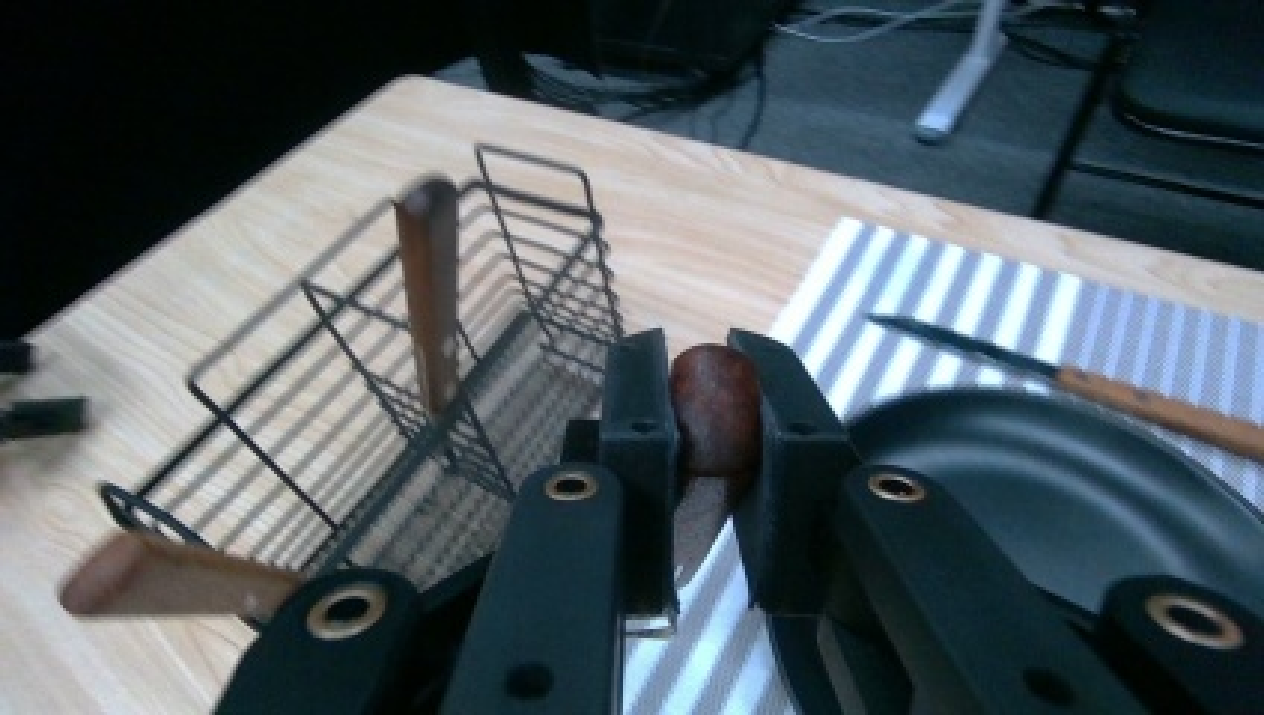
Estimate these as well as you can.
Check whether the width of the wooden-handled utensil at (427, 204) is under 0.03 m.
yes
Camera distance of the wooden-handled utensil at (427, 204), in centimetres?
Depth: 16.0 cm.
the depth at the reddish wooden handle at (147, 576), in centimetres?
13.0 cm, roughly.
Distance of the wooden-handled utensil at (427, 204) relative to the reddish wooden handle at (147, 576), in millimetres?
Looks like 100 mm.
